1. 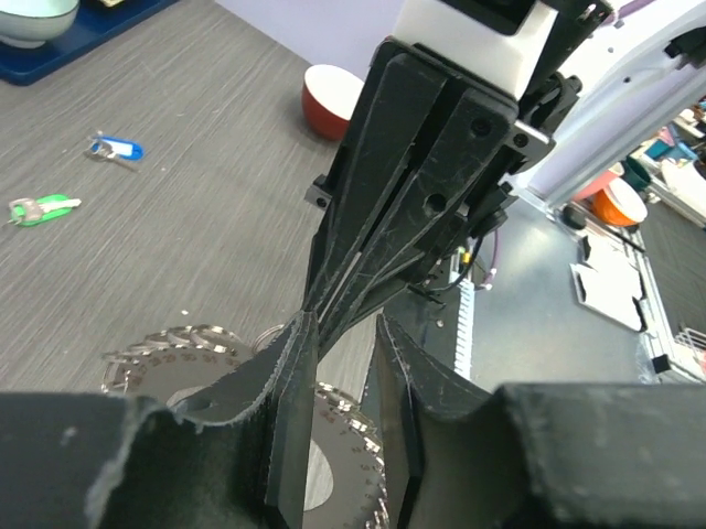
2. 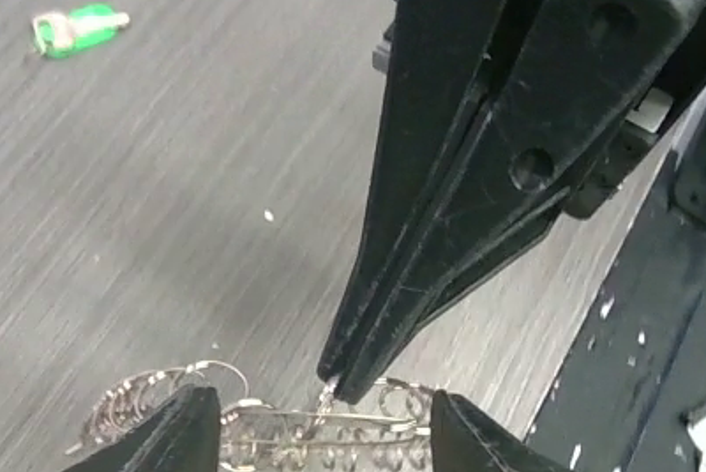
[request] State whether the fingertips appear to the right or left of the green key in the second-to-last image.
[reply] Right.
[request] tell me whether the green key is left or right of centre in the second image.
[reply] Left.
